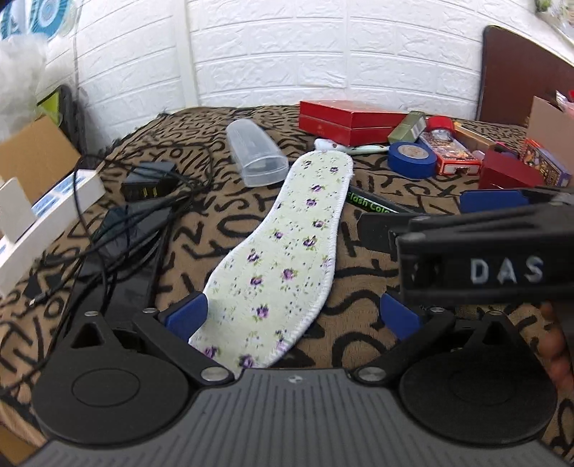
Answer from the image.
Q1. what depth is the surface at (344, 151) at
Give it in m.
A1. Approx. 0.255 m

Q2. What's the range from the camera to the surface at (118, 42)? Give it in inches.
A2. Approx. 14.0 in

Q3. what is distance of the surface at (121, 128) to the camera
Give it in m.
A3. Approx. 0.484 m

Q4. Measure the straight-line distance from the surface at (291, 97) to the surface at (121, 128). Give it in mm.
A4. Approx. 391 mm

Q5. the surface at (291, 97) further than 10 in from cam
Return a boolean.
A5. True

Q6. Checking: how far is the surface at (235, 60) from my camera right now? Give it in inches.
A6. Approx. 16.0 in

